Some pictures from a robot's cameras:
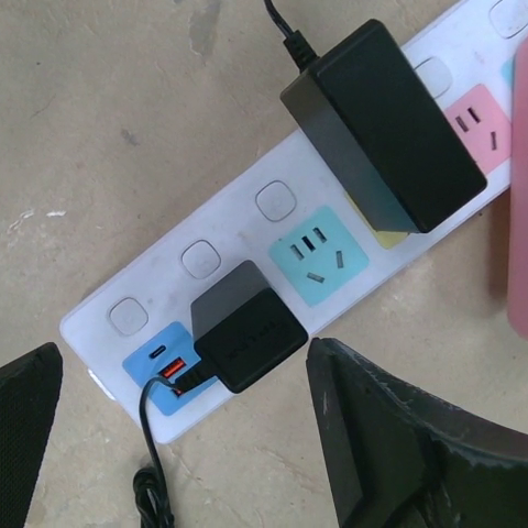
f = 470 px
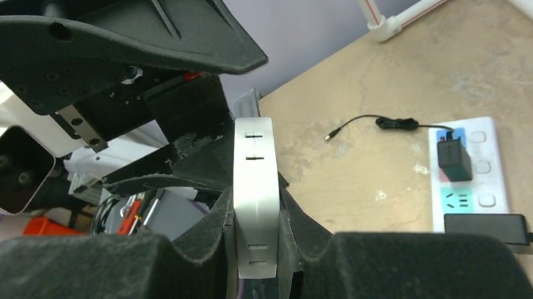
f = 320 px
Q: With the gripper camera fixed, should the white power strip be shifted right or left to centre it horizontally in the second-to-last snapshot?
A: right
